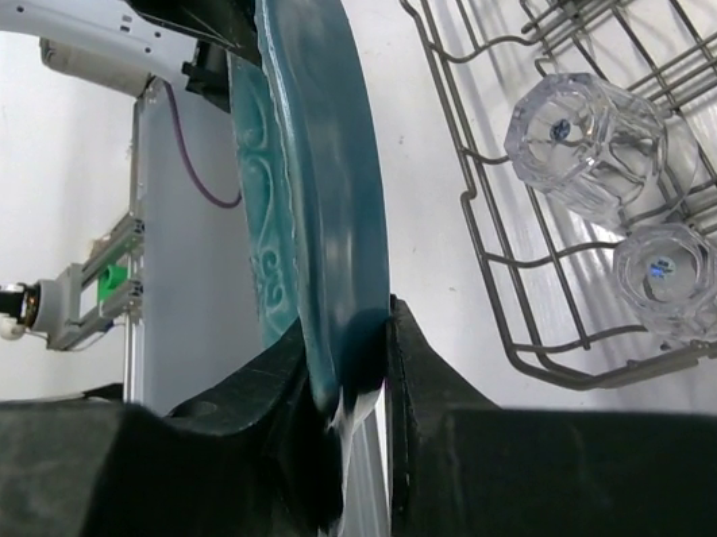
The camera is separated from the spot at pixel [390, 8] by 22 in.
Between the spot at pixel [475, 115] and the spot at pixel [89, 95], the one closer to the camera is the spot at pixel [475, 115].
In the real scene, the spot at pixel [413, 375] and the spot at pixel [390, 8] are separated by 22 in, point to point.
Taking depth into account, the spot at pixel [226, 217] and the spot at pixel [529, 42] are 19 in apart.
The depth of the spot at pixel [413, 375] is 4 in.
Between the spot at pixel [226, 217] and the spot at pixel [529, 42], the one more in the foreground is the spot at pixel [529, 42].
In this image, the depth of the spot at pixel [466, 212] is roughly 17 in.
